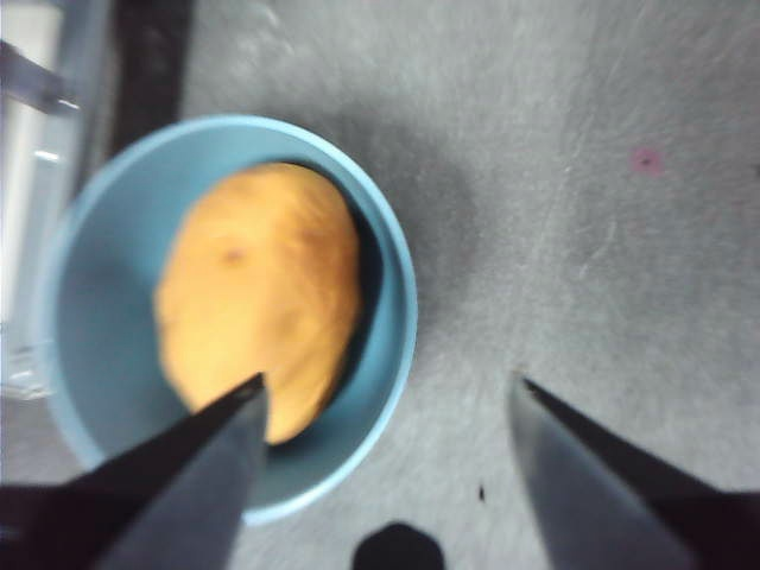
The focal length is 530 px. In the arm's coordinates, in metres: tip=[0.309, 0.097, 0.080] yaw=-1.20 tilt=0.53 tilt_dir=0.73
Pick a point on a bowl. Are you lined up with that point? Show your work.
Bowl: at (404, 298)
Spot straight below the gripper: (403, 381)
Offset right in the image ≈ -0.001 m
Offset up in the image ≈ 0.025 m
Image right, in the arm's axes = (cos(yaw), sin(yaw)) = (cos(-1.20), sin(-1.20)) = (0.362, -0.932)
Image up, in the arm's axes = (-sin(yaw), cos(yaw)) = (0.932, 0.362)
Move = offset right × image right + offset up × image up = -0.001 × (0.362, -0.932) + 0.025 × (0.932, 0.362) = (0.023, 0.010) m
Target = tip + move = (0.309, 0.097) + (0.023, 0.010) = (0.332, 0.107) m
Length of the move = √(0.023² + 0.010²) = 0.025 m
Lined up (within 0.02 m)? 0.025 ≥ 0.02, so no
